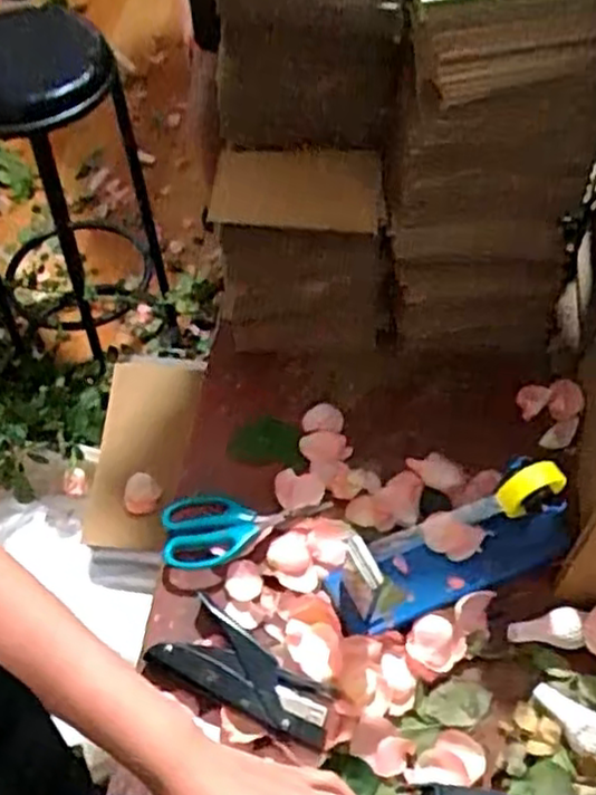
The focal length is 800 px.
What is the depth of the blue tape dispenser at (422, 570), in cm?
62.8
